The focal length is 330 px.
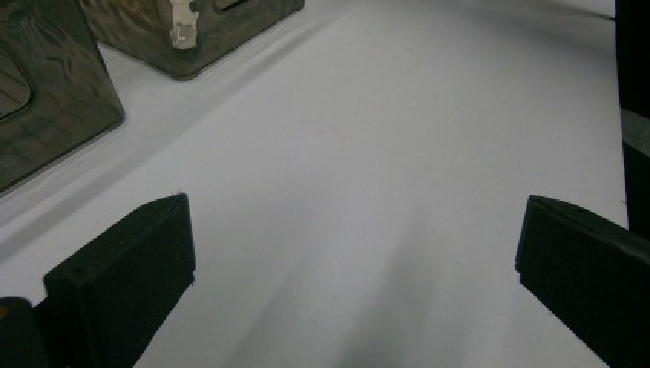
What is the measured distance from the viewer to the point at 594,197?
191 millimetres

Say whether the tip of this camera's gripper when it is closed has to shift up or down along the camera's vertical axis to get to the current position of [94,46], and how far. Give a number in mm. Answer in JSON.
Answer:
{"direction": "up", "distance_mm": 70}

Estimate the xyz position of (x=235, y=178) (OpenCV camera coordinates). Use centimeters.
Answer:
(-4.6, -0.3, 16.9)

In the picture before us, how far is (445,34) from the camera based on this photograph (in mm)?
297

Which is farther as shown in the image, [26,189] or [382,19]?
[382,19]

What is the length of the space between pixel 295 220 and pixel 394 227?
4.8cm

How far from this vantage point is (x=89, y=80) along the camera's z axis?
0.156 meters

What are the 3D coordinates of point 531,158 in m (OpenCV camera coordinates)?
(0.128, -0.016, 0.205)

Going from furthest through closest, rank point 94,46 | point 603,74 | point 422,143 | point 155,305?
point 603,74, point 422,143, point 94,46, point 155,305

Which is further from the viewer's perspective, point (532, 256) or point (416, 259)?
point (416, 259)

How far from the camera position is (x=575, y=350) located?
0.442ft

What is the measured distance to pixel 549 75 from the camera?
271mm

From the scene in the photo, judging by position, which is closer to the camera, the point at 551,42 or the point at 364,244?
the point at 364,244

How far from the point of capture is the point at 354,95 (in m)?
0.224

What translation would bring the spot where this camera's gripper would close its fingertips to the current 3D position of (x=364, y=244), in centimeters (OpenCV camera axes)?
(0.8, 2.0, 4.1)

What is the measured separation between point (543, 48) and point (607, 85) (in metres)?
0.061

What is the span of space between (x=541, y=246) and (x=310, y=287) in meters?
0.089

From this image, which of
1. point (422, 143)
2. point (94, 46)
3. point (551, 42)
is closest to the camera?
point (94, 46)

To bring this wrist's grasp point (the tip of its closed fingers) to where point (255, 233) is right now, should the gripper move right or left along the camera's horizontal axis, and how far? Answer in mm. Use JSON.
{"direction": "left", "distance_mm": 41}

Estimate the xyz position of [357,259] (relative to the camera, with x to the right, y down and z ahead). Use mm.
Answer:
(15, 34, 149)

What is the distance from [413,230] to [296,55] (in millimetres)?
158

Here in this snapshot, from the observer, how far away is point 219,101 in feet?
0.670

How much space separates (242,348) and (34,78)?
138 millimetres

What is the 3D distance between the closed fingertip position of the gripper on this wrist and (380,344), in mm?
57

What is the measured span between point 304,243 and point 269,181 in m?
0.039

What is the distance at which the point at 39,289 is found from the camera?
12.3 cm

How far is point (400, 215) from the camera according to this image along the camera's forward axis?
16.7cm
